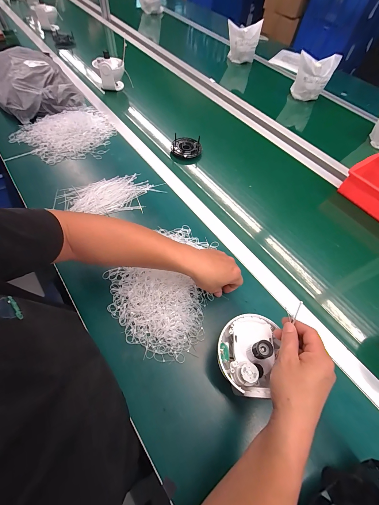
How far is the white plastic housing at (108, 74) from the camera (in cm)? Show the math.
Edges: (107, 51), (107, 91)
Actual size ≈ 16.1 cm
Apparent size = 91 − 51 = 40 px
Focal length ≈ 220 px
Depth = focal length × actual size / apparent size = 220 × 16.1 / 40 = 88.6 cm
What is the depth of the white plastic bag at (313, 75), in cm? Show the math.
Edges: (293, 98), (342, 56)
Actual size ≈ 28.1 cm
Apparent size = √((342 − 293)² + (98 − 56)²) = 65 px
Depth = focal length × actual size / apparent size = 220 × 28.1 / 65 = 95.1 cm
